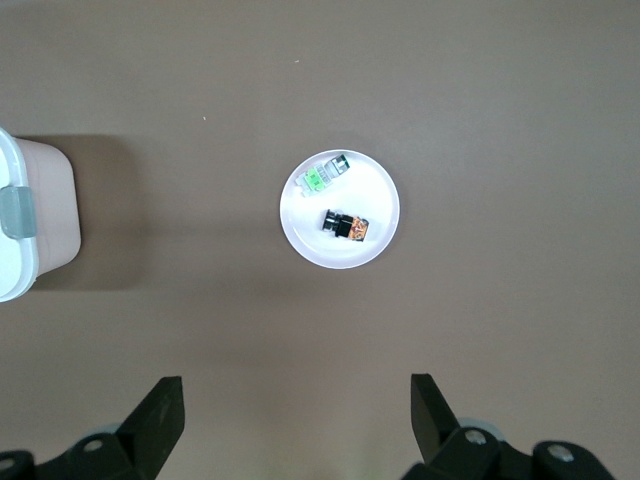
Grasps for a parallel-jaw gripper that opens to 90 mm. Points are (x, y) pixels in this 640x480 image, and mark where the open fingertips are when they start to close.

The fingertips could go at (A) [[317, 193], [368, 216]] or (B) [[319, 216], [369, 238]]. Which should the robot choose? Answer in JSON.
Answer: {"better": "B", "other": "slips"}

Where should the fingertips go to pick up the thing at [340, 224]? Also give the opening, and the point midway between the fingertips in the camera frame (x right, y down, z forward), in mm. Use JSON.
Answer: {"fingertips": [[340, 241], [349, 208]], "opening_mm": 55, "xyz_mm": [36, -26, 614]}

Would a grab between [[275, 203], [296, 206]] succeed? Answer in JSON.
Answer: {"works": true}

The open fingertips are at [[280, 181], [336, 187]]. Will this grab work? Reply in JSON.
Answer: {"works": true}

